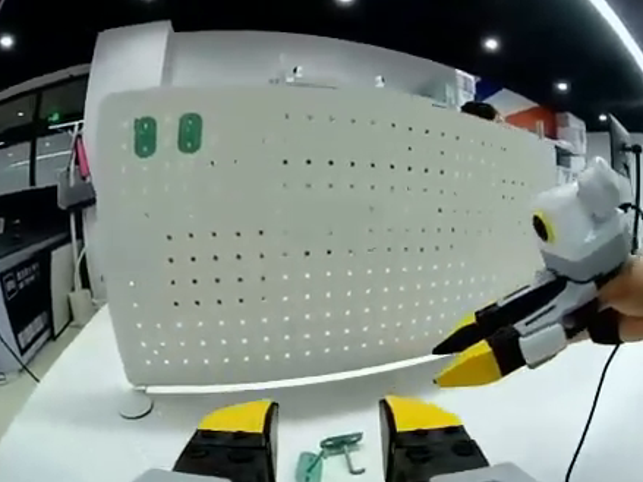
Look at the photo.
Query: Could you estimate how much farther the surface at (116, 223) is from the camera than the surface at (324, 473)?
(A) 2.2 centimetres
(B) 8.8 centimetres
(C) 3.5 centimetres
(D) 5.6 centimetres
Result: D
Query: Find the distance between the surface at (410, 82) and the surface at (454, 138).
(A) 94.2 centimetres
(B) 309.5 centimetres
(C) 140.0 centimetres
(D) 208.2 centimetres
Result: B
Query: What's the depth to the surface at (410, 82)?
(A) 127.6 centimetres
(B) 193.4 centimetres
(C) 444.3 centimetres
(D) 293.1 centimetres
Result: D
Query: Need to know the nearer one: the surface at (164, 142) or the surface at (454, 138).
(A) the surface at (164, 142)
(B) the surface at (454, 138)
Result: A
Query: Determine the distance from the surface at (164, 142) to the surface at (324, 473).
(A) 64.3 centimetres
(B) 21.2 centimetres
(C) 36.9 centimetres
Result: C
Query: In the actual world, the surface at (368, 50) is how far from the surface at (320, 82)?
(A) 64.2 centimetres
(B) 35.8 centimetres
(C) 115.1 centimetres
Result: C
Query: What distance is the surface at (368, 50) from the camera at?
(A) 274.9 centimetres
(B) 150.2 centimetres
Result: A
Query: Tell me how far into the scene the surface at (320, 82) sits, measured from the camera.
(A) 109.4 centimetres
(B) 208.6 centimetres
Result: B
